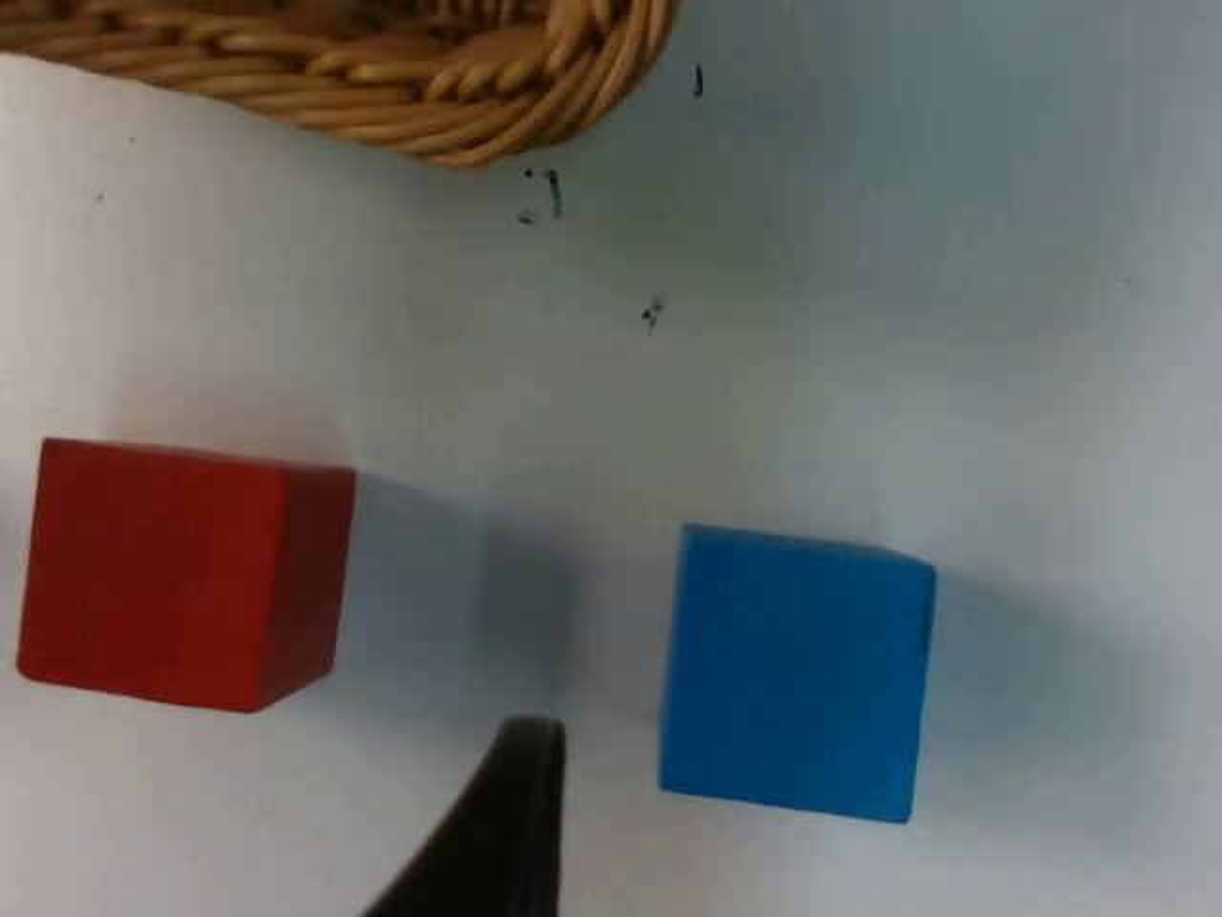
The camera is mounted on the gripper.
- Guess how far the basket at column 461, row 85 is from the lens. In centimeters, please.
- 22.0 cm
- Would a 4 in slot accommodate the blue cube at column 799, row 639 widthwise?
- yes
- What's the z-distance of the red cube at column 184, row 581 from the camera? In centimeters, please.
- 23.1 cm
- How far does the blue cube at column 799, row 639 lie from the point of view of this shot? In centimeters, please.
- 22.5 cm
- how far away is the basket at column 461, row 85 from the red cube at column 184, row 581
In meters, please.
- 0.110 m
